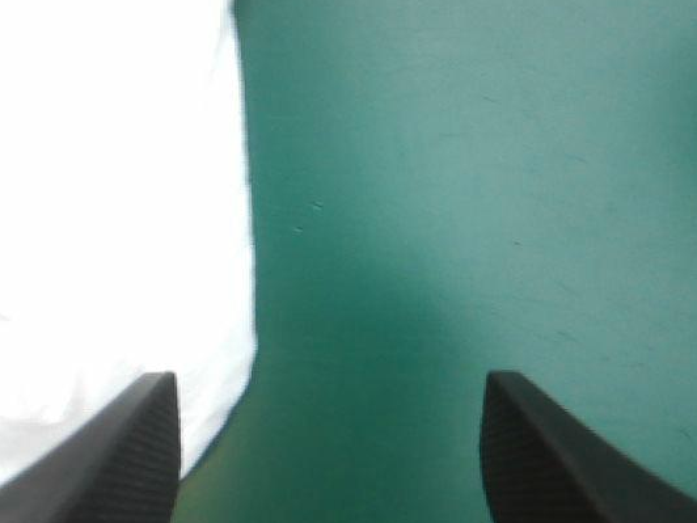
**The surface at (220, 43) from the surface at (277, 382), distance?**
15.7 centimetres

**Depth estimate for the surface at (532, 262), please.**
28.0 centimetres

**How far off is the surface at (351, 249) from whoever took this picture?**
29.1 centimetres

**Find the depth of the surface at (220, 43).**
29.4 centimetres

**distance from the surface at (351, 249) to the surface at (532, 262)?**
7.8 centimetres

